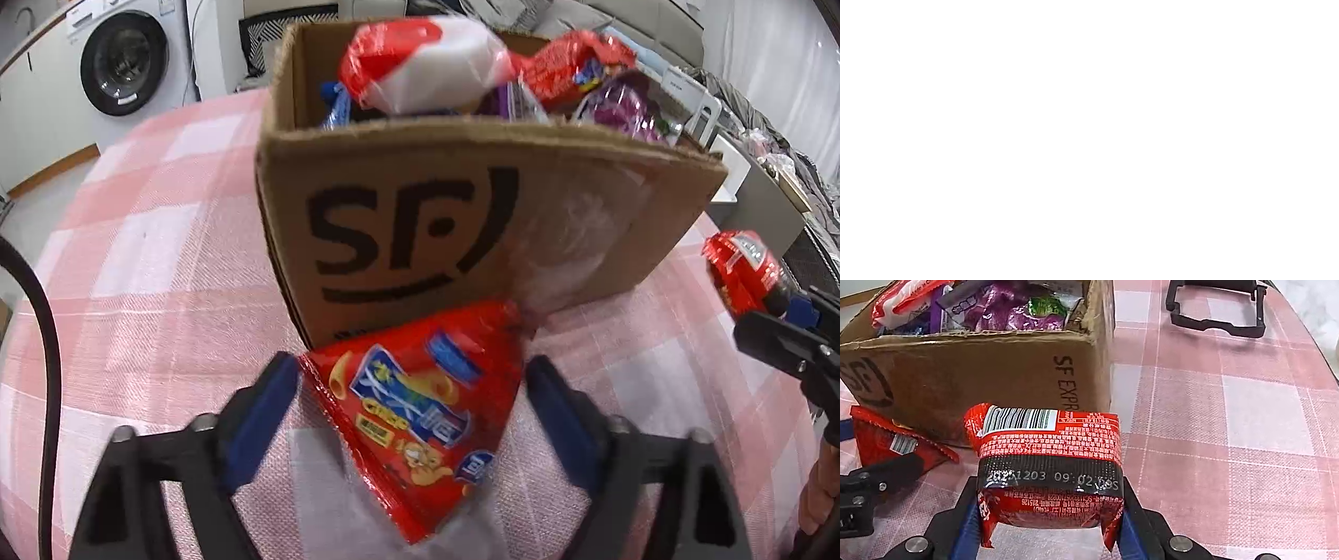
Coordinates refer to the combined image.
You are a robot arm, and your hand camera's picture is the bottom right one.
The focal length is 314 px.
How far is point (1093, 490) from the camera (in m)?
0.094
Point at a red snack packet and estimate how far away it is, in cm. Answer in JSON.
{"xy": [1049, 459], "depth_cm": 9.8}
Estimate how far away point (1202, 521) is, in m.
0.175
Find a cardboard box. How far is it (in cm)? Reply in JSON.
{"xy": [972, 373], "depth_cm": 17.8}
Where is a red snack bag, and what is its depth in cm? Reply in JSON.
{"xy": [880, 439], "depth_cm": 19.6}
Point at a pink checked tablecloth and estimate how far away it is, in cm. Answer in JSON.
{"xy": [1236, 439], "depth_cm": 21.1}
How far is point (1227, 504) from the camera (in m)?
0.178
